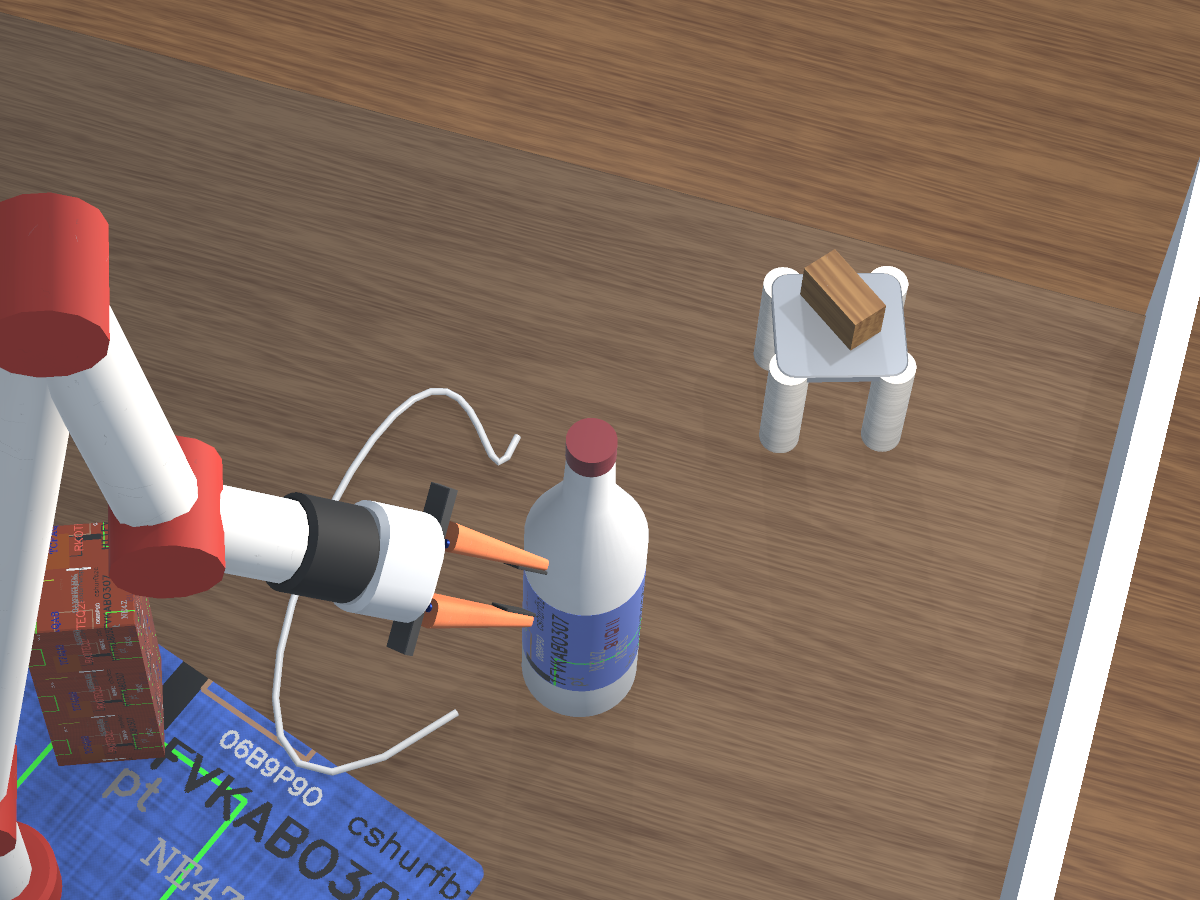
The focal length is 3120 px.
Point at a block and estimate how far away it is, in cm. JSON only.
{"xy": [842, 299], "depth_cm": 206.2}
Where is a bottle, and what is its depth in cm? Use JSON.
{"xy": [584, 581], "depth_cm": 188.0}
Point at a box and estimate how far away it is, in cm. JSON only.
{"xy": [95, 656], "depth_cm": 188.1}
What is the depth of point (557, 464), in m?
2.14
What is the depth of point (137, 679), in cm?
191.5
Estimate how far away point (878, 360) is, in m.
2.08
